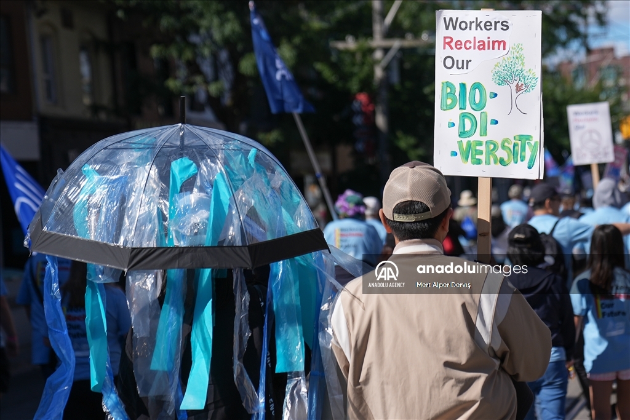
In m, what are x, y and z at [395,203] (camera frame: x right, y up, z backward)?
(0.28, 0.02, -4.73)

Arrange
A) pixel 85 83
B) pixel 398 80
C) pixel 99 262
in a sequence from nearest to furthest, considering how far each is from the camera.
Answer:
pixel 99 262, pixel 85 83, pixel 398 80

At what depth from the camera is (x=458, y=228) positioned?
15.4 m

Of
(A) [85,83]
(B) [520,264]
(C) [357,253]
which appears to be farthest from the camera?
(A) [85,83]

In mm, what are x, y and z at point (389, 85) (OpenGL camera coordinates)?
(2300, 3855, -42031)

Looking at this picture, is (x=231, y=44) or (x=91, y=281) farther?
(x=231, y=44)

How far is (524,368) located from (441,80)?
2833 millimetres

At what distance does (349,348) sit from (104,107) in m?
28.8

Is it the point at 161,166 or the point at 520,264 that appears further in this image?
the point at 520,264

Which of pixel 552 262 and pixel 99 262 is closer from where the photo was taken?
pixel 99 262

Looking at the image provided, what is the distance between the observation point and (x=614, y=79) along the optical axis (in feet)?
255

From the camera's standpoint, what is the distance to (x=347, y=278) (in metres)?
6.00

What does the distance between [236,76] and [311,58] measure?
3308mm

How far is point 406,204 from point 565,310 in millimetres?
4128

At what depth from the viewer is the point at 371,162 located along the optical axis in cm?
4228

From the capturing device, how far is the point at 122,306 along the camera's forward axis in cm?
832

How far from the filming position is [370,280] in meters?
4.81

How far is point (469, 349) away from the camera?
4.39 m

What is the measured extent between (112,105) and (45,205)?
2864cm

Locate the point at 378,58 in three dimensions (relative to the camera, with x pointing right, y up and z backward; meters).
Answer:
(1.70, 4.03, -36.09)

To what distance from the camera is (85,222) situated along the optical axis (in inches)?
222

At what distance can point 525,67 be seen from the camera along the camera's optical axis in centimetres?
689

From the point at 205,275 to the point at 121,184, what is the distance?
522mm
